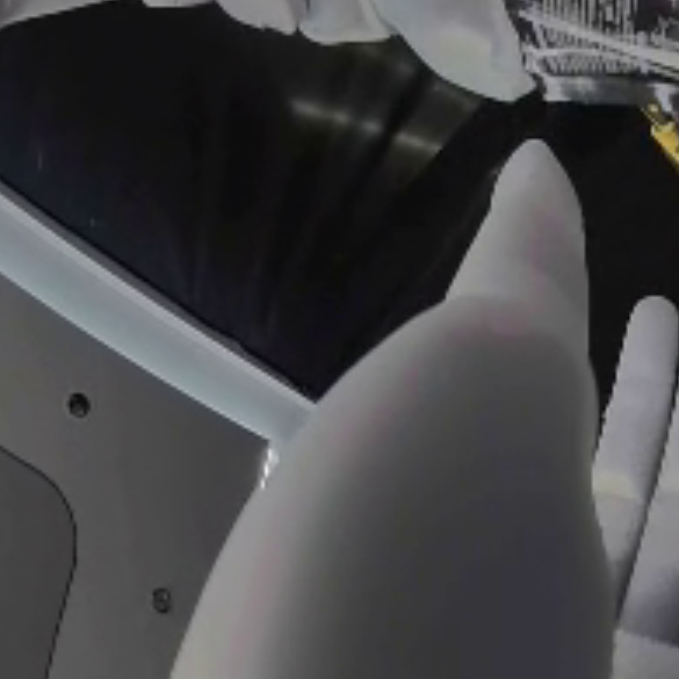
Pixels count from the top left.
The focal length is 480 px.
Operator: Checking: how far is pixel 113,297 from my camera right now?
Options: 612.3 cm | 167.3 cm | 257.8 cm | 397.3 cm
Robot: 167.3 cm
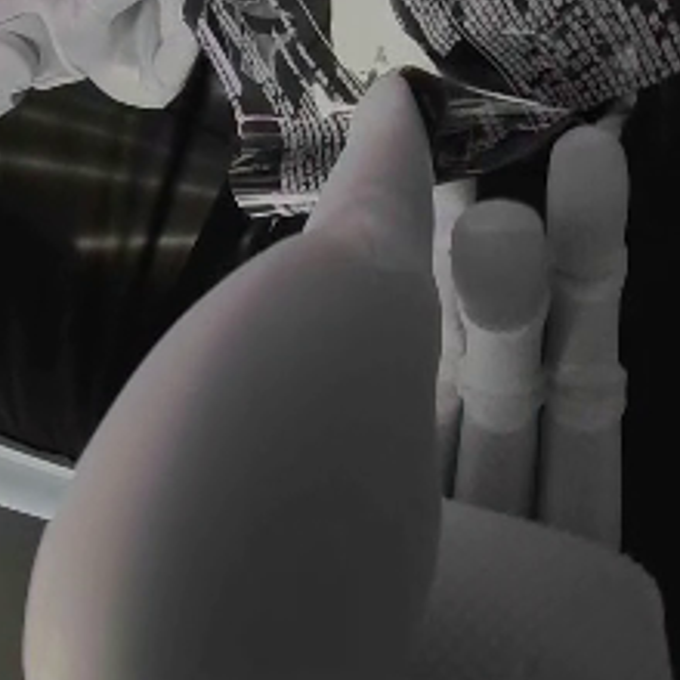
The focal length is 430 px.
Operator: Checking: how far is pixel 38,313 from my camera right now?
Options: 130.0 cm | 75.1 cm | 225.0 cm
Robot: 130.0 cm
